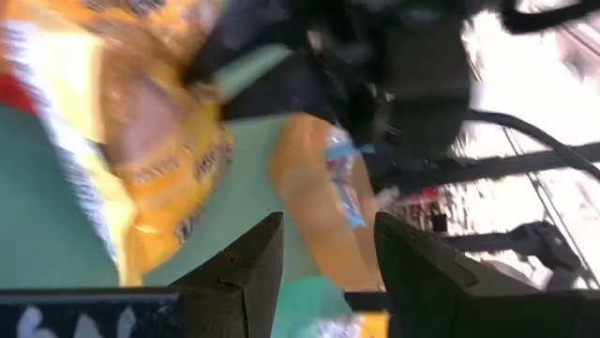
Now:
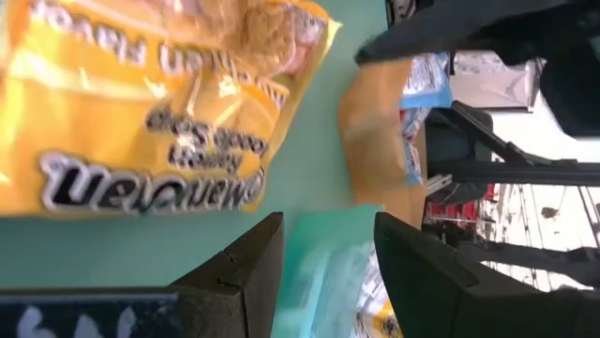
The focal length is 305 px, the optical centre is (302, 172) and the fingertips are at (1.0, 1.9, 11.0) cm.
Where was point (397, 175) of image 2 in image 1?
[339, 220]
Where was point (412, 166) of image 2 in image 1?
[350, 209]
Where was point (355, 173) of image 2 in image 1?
[299, 221]
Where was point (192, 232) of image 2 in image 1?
out of view
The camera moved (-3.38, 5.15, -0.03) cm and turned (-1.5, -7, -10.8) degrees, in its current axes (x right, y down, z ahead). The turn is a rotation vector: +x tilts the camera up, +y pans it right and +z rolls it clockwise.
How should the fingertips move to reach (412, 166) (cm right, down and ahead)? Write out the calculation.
In image 1: (350, 209)
Lens distortion: small
With the camera's turn undone = (350, 209) rotated by (1.5, 7, 10.8) degrees = (381, 214)
Parallax in y = 214 - 166 = 48 px
Pixels from centre = 214 - 172 = 42 px
Depth = (focal length * move down - pixels from centre * move ahead) / parallax = (305 * 5.15 - 42 * (-0.03)) / 48 = (1570.75 - (-1.26)) / 48 = 1572.01 / 48 = 32.8 cm
Right of the camera = (x - centre x) * depth / focal length = (412 - 302) * 32.8 / 305 = 11.8 cm
Down from the camera = (y - centre y) * depth / focal length = (166 - 172) * 32.8 / 305 = -0.6 cm
Offset = (right, down, depth) - fingertips = (11.8, -0.6, 32.8) - (1.0, 1.9, 11.0) = (10.8, -2.5, 21.8) cm
Between the fingers? no
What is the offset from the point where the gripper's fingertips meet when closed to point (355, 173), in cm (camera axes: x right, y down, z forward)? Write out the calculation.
In image 1: (299, 221)
Lens distortion: small
With the camera's turn undone = (299, 221) rotated by (1.5, 7, 10.8) degrees = (328, 215)
Parallax in y = 215 - 173 = 42 px
Pixels from centre = 215 - 172 = 43 px
Depth = (focal length * move down - pixels from centre * move ahead) / parallax = (305 * 5.15 - 43 * (-0.03)) / 42 = (1570.75 - (-1.29)) / 42 = 1572.04 / 42 = 37.4 cm
Right of the camera = (x - centre x) * depth / focal length = (355 - 302) * 37.4 / 305 = 6.5 cm
Down from the camera = (y - centre y) * depth / focal length = (173 - 172) * 37.4 / 305 = 0.1 cm
Offset = (right, down, depth) - fingertips = (6.5, 0.1, 37.4) - (1.0, 1.9, 11.0) = (5.5, -1.8, 26.4) cm
Between the fingers? no
